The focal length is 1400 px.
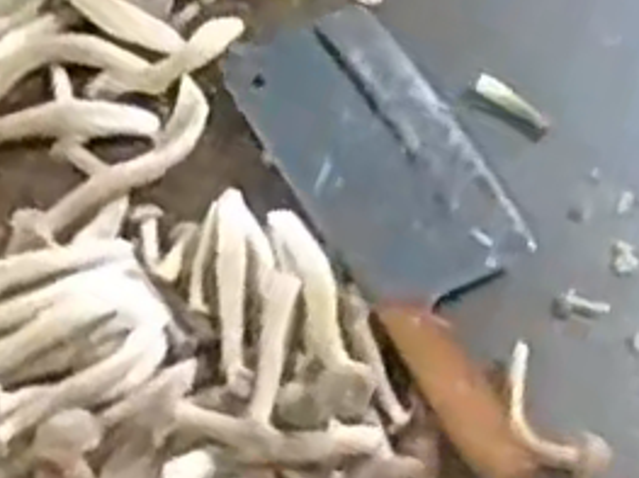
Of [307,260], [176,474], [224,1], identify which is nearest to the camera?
[176,474]

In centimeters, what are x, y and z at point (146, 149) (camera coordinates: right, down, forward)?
(-9.6, -5.0, 80.2)

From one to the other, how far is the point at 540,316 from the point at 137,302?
0.216 m

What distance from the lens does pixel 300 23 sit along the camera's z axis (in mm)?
838

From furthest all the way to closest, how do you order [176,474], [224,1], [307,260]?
[224,1]
[307,260]
[176,474]

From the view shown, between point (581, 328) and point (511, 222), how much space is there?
0.072 meters

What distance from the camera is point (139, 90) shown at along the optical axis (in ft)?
2.683

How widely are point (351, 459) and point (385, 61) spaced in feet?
0.810

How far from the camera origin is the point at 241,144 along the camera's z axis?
0.803 m

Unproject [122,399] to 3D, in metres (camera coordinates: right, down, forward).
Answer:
(-0.097, 0.080, 0.707)

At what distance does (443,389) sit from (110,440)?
17.0 centimetres

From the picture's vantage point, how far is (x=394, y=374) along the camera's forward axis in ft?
2.365

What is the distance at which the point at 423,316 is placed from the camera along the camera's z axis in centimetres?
74.2

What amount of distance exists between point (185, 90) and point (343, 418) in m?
0.217

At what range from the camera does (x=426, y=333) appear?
733 mm

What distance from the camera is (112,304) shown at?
732 mm

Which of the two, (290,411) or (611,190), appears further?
(611,190)

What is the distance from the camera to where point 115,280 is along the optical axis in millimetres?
740

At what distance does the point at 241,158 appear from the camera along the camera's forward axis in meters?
0.797

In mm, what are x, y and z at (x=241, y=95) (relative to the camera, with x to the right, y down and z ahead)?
(-44, -81, 813)

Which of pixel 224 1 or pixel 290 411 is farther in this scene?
pixel 224 1

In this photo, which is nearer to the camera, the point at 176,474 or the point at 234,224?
the point at 176,474

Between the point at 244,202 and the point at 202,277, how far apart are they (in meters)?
0.048
